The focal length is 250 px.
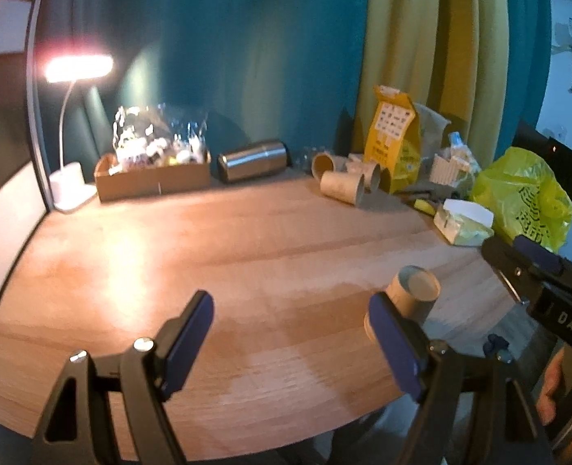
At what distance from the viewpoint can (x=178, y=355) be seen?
0.074 metres

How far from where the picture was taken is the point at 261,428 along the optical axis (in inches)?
6.74

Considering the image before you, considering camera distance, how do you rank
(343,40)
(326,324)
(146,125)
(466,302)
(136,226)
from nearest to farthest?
(326,324)
(466,302)
(136,226)
(146,125)
(343,40)

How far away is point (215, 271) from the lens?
1.079ft

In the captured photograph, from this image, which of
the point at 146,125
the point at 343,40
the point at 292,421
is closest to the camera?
the point at 292,421

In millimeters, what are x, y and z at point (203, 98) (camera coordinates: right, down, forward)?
(-197, -316, 511)

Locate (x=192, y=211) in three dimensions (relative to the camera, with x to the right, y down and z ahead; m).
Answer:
(-0.174, -0.039, 0.442)

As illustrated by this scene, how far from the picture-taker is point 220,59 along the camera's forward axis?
1.504 feet

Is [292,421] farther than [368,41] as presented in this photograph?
No

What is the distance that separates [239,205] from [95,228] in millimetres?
287

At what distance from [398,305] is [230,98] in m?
0.564

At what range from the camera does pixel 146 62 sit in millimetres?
383

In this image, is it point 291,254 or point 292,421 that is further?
point 291,254

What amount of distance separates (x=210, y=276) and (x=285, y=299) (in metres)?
0.103

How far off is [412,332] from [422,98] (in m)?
0.841

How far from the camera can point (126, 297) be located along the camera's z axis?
0.866 ft

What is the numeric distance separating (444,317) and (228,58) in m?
0.653

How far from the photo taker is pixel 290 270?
1.140ft

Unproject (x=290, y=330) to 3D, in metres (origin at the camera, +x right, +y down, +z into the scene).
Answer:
(0.004, 0.110, 0.266)

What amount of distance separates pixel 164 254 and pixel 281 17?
0.570 metres

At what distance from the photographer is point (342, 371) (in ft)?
0.745

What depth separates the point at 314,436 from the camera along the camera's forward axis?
168 mm

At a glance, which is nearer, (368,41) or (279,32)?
(279,32)
